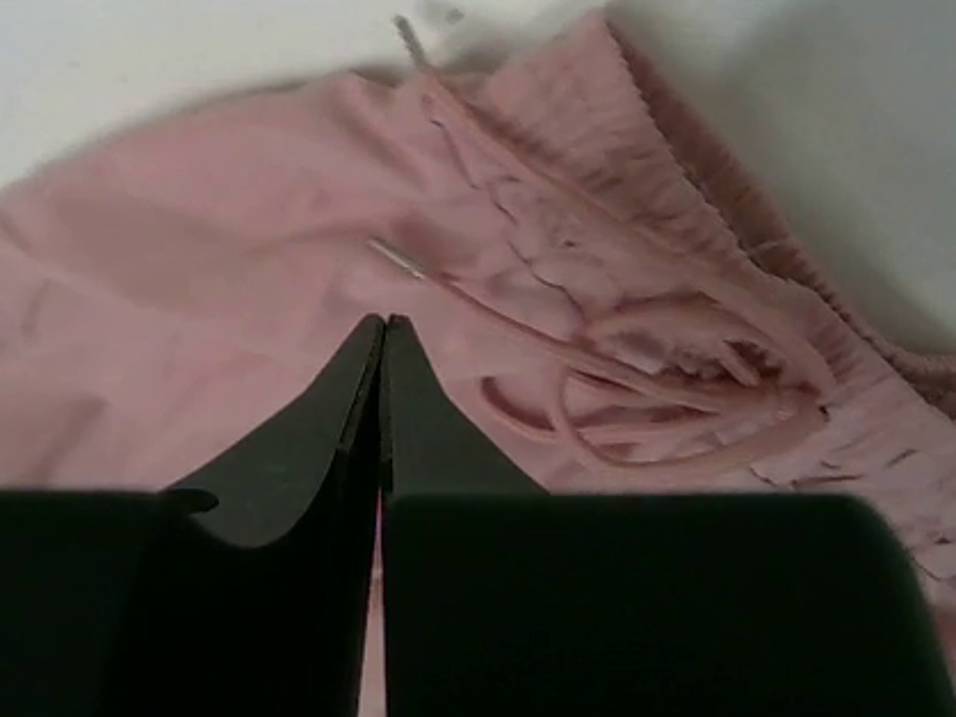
Taken left-right from the claw, the elastic waist seen at (719, 245) is located 7.5 centimeters to the right.
The distance between the camera and the elastic waist seen at (719, 245) comes out to 20.7 centimeters.
